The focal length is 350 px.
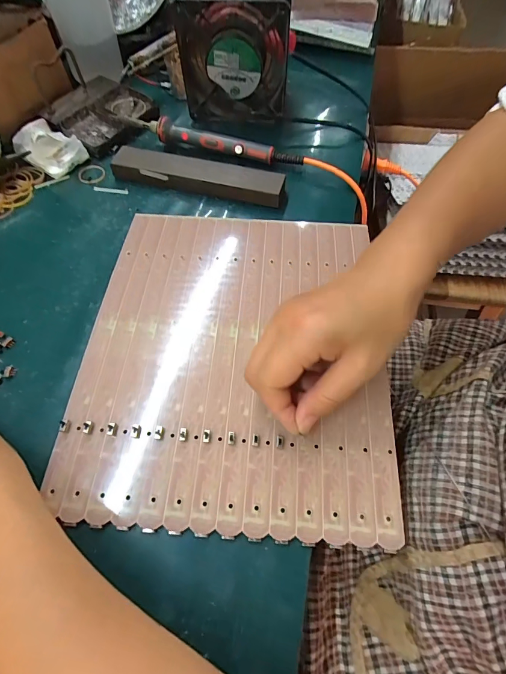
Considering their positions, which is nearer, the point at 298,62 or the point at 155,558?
the point at 155,558

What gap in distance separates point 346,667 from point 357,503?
138 millimetres

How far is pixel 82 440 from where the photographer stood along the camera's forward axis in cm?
25.1

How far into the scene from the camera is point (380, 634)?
0.271 meters

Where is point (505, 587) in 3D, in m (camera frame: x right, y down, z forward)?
(0.163, 0.161, 0.225)

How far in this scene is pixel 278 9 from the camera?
1.162ft

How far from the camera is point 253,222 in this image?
362 millimetres

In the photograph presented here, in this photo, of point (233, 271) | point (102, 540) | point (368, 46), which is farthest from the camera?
point (368, 46)

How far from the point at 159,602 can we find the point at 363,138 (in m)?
0.502

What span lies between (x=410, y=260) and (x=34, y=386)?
291 millimetres

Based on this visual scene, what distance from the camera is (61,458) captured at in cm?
24.5

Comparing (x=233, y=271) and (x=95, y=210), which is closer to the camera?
(x=233, y=271)

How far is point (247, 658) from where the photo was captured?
0.637 ft

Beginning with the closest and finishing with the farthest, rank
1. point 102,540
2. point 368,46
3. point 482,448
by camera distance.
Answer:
point 102,540 → point 482,448 → point 368,46

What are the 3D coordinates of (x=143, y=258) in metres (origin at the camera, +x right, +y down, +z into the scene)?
(-0.105, -0.075, 0.335)

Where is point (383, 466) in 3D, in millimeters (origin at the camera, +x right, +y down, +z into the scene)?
(91, 90, 243)

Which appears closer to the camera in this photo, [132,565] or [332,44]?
[132,565]

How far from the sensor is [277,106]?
1.426 ft

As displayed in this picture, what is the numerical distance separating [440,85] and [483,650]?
1275 millimetres

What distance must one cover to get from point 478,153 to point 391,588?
362mm

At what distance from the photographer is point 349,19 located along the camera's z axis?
502 millimetres

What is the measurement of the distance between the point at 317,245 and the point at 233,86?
232 mm

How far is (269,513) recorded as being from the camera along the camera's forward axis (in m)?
0.229
